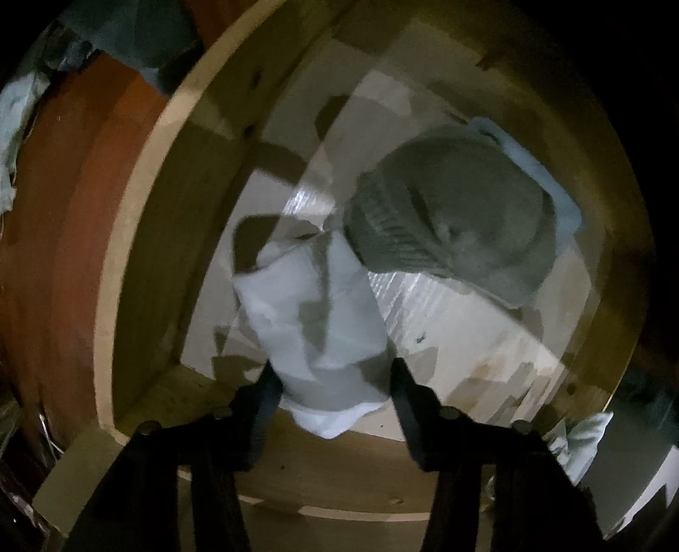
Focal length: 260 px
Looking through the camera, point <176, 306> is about 10.8 centimeters away.
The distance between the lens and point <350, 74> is 10.2 centimeters.
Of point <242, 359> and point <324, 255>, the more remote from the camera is point <242, 359>.
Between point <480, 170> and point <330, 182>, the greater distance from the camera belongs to point <330, 182>.
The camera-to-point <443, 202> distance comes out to 6.6 centimeters.
